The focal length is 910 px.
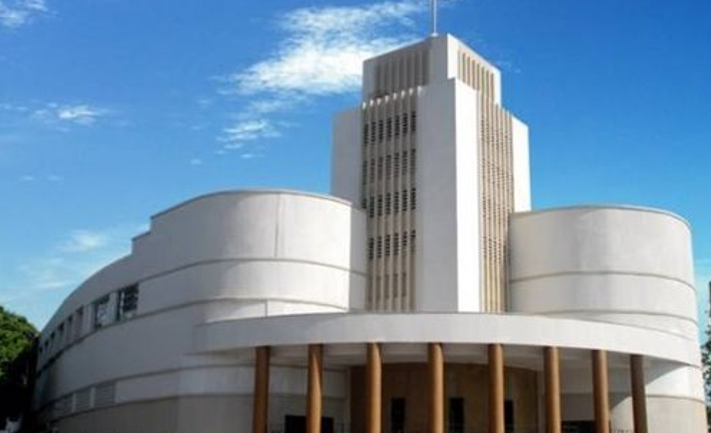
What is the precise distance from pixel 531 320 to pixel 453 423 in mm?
6164

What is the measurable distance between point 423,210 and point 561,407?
33.8 feet

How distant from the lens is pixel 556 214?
40.0m

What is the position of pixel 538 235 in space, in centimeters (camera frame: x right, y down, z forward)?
(817, 86, 4024)

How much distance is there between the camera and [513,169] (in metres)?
42.9

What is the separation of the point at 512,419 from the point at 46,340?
33.1 metres

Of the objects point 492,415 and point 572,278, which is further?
point 572,278

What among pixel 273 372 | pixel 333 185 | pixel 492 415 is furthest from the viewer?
pixel 333 185

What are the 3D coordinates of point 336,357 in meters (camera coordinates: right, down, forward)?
(-0.74, 5.40, 34.57)

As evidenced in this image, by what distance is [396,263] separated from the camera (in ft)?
129

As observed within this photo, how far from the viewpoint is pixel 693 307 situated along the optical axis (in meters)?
41.0

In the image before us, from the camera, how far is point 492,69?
1780 inches

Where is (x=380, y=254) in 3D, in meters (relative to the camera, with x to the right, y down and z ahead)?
(1.10, 1.67, 39.67)

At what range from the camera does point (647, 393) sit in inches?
1486

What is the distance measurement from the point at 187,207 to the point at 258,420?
10.8 metres

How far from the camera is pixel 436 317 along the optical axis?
31.0 metres

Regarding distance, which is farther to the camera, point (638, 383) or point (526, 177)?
point (526, 177)

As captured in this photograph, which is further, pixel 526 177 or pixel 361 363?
pixel 526 177

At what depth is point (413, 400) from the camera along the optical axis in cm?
3537

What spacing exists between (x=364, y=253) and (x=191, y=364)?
29.6 feet

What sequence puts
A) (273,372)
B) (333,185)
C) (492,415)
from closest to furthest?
(492,415) → (273,372) → (333,185)

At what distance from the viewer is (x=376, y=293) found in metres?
39.3

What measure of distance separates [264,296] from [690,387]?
1902cm
